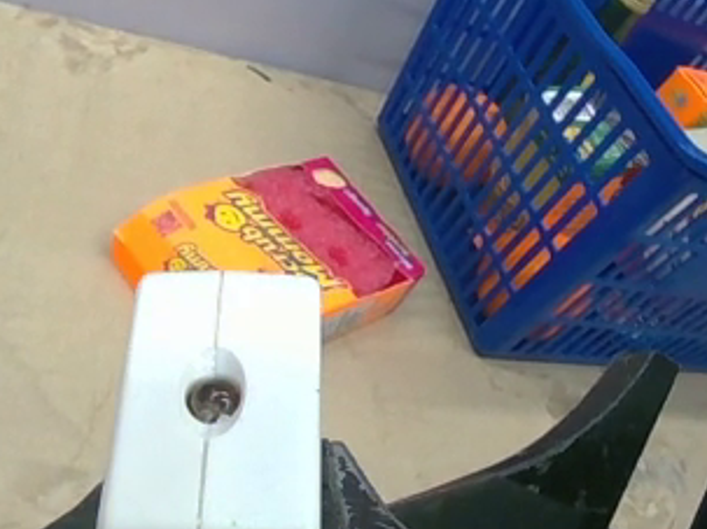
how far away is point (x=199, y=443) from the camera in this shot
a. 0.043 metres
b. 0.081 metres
b
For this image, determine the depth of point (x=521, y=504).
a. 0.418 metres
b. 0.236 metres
b
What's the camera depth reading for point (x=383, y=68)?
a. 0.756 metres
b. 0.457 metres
a
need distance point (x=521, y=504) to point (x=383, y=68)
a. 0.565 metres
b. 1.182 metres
a
